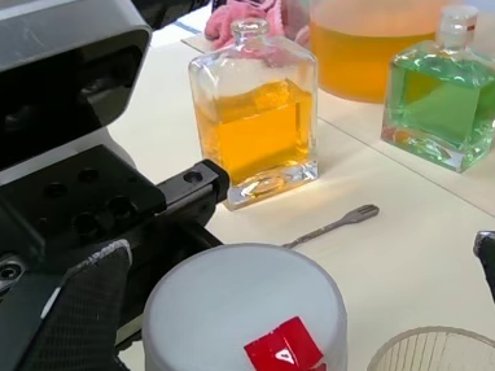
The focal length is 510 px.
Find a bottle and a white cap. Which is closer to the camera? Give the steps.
Bottle: at (448, 87), depth ≈ 42.0 cm
White cap: at (226, 299), depth ≈ 10.4 cm
Depths: 10.4 < 42.0
Closer to the camera: white cap
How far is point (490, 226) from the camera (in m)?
0.396
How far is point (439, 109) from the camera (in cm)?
43.6
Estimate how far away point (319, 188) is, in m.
0.450
